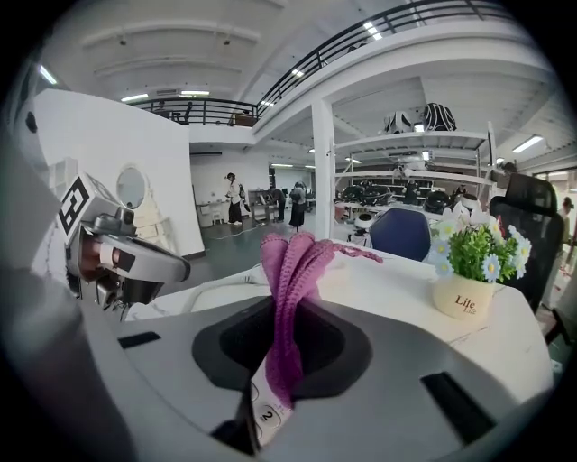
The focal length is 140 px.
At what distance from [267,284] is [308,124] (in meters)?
3.68

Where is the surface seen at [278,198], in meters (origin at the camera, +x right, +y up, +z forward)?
(-0.310, 1.026, 4.577)

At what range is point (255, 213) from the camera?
16.889ft

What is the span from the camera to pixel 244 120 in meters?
3.30

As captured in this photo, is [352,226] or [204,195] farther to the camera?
[204,195]

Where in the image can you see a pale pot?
(464, 296)

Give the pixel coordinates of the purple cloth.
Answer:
(288,271)

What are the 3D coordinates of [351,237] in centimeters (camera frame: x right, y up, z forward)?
(92.5, -12.7, 186.0)

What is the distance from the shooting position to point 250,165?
179.90 inches

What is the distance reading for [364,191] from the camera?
1.61m

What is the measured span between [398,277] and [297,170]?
587.9 cm

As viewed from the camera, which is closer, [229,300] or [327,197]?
[229,300]

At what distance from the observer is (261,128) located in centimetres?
299.6

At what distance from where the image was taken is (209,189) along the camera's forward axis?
399.9cm

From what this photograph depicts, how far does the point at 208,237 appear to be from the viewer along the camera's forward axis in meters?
3.04

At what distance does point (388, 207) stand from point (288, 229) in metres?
2.59

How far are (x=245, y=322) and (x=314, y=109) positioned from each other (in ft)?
8.28

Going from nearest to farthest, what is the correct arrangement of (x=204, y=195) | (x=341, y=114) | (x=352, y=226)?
(x=352, y=226) → (x=341, y=114) → (x=204, y=195)

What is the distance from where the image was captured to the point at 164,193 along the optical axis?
1515mm
